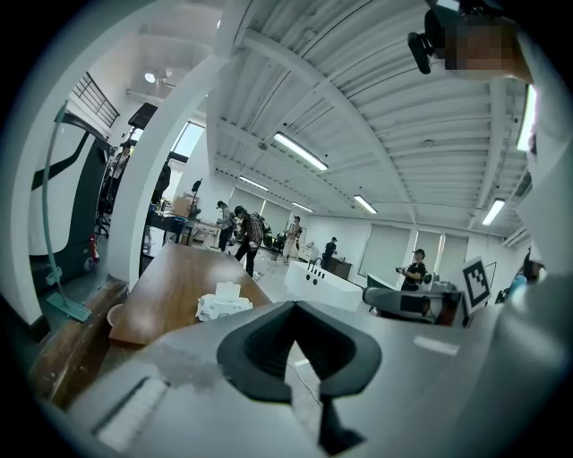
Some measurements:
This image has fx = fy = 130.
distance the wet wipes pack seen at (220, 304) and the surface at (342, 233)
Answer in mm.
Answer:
5170 millimeters
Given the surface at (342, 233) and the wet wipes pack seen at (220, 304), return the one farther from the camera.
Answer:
the surface at (342, 233)
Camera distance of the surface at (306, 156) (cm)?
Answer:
225 centimeters
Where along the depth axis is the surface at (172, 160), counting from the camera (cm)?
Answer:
440 centimeters
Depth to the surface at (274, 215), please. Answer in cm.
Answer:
525 centimeters
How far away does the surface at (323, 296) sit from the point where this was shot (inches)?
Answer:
78 inches
